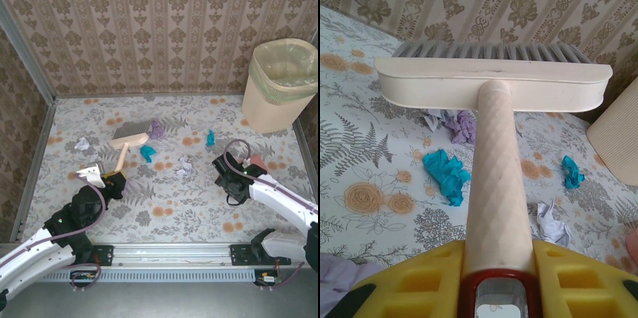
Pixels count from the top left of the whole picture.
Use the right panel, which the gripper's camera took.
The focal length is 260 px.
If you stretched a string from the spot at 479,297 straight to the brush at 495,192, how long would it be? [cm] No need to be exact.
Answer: 3 cm
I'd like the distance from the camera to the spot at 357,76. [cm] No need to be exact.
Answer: 41 cm
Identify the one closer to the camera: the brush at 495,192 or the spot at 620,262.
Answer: The brush at 495,192
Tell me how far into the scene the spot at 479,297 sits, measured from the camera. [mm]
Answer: 73 mm
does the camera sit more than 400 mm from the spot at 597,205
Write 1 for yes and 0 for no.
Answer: 1
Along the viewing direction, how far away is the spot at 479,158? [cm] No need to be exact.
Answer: 11 cm
